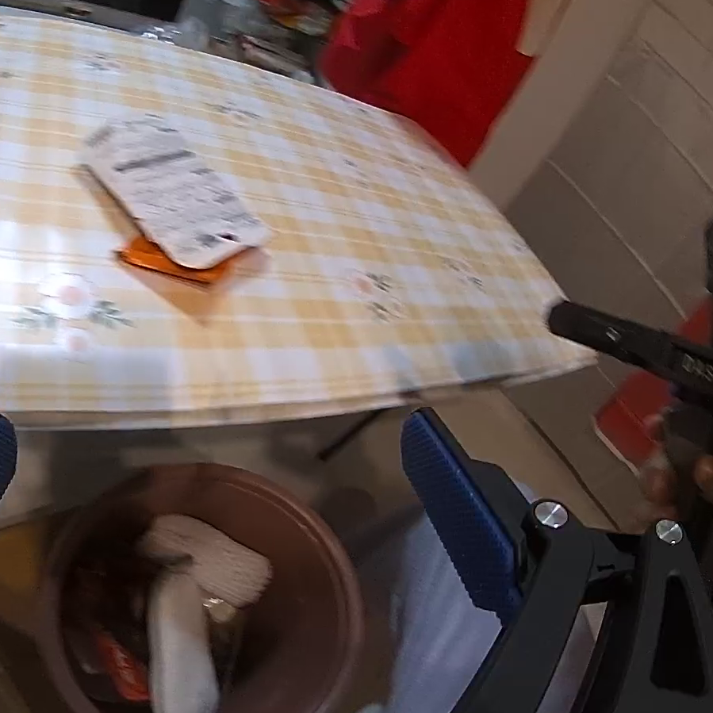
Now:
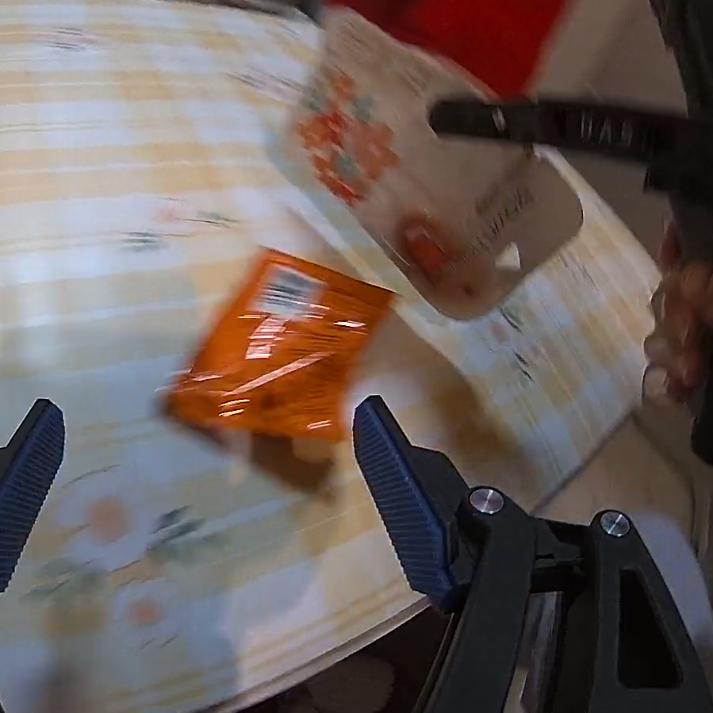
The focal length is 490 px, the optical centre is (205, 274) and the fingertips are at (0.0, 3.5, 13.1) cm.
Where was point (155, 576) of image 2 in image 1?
[87, 328]
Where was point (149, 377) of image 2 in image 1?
[110, 240]
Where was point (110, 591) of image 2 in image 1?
[61, 328]
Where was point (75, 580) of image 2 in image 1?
[42, 318]
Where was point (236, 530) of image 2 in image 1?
[140, 321]
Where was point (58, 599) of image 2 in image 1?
[30, 325]
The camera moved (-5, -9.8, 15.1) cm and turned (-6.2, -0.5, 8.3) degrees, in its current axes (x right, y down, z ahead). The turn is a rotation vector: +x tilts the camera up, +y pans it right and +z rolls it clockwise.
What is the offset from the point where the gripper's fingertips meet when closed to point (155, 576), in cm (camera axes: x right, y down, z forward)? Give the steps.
In image 1: (87, 328)
Lens distortion: too large to triangulate
Depth ≈ 15.3 cm
Right of the camera ≈ -1.8 cm
Down from the camera ≈ 11.0 cm
Offset = (right, down, depth) − fingertips = (-1.8, 11.0, 15.3) − (0.0, 3.5, 13.1) = (-1.8, 7.5, 2.2) cm
Between the fingers? no
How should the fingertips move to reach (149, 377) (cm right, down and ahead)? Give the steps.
In image 1: (110, 240)
Lens distortion: small
Without the rotation = (110, 240) rotated by (6.2, 0.5, -8.3) degrees = (106, 200)
Shift in y = 200 − 377 = -177 px
Pixels from centre = 200 − 274 = -74 px
Depth = (focal length × move down − pixels from centre × move ahead) ÷ shift = (490 × (-9.8) − (-74) × 15.1) ÷ (-177) = (-4802 − (-1117.4)) ÷ (-177) = -3684.6 ÷ (-177) = 20.8 cm
Right of the camera = (x − centre x) × depth ÷ focal length = (149 − 205) × 20.8 ÷ 490 = -2.4 cm
Down from the camera = (y − centre y) × depth ÷ focal length = (377 − 274) × 20.8 ÷ 490 = 4.4 cm
Offset = (right, down, depth) − fingertips = (-2.4, 4.4, 20.8) − (0.0, 3.5, 13.1) = (-2.4, 0.9, 7.7) cm
Between the fingers? no
